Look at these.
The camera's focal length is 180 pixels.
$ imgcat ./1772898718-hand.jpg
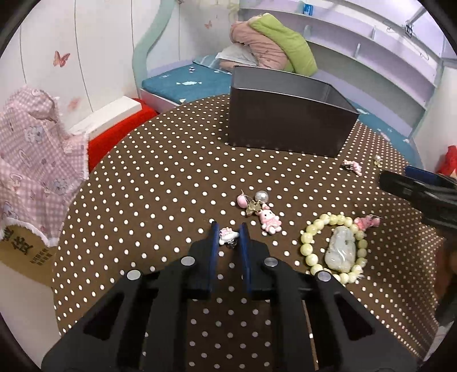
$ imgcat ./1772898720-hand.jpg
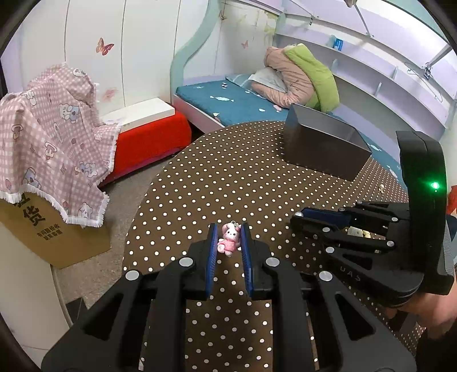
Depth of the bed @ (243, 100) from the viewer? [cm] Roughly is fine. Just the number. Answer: 116
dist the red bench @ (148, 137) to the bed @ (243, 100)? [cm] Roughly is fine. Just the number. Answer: 70
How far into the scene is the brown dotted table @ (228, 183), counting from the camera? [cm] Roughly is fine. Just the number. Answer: 22
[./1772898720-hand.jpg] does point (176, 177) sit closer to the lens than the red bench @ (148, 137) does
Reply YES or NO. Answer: YES
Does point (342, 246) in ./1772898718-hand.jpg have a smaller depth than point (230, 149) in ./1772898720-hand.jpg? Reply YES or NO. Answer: YES
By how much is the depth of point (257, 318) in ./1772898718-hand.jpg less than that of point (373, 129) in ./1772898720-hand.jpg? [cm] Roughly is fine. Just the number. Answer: 104
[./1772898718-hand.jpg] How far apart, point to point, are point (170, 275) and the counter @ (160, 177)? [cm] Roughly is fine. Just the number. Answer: 11
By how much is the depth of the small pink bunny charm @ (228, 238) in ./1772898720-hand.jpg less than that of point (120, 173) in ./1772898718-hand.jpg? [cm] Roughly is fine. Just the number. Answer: 4
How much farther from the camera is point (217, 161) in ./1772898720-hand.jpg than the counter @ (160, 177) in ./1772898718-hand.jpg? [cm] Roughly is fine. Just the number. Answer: 8
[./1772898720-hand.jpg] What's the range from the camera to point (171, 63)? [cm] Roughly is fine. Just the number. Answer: 103
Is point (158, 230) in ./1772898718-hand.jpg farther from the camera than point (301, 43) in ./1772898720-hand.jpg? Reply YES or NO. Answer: NO
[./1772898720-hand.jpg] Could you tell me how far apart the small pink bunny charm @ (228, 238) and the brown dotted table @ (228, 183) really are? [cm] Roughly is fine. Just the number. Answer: 10
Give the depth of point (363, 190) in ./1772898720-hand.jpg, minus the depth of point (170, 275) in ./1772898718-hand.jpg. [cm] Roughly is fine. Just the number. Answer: 18
